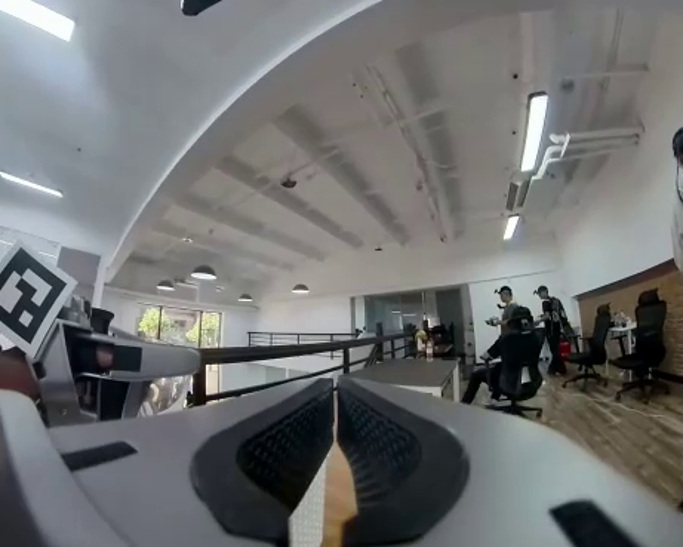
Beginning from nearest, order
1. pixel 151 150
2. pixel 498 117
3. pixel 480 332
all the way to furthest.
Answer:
pixel 151 150 → pixel 498 117 → pixel 480 332

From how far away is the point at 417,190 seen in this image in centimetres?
388.1

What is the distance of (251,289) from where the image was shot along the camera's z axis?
23.036 feet

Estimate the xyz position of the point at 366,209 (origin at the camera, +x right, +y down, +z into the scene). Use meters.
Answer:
(0.522, -1.309, 4.480)

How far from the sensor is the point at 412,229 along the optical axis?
569.3 centimetres

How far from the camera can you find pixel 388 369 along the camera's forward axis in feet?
6.610

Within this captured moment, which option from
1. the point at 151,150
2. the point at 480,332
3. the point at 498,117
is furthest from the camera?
the point at 480,332

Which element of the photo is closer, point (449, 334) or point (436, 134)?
point (436, 134)

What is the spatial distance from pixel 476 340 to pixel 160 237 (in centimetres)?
871.6

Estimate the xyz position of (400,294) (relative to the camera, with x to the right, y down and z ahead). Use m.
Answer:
(1.689, 0.592, 6.258)

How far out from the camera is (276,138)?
2832mm

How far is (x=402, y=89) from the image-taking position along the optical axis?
201.5 centimetres

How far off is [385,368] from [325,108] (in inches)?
118.90

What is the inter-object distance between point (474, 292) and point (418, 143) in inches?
165.15

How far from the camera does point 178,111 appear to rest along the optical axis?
1608mm

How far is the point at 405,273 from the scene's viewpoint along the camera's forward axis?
20.027 ft

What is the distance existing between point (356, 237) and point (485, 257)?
11.714ft

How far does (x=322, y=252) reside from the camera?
7133 mm

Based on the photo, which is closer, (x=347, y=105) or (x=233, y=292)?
(x=347, y=105)

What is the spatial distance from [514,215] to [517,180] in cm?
133.6

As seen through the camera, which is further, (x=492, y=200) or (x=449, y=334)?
(x=449, y=334)

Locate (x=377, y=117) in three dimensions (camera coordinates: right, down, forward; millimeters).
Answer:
(431, -1844, 2321)

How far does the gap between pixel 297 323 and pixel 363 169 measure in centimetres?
500.6
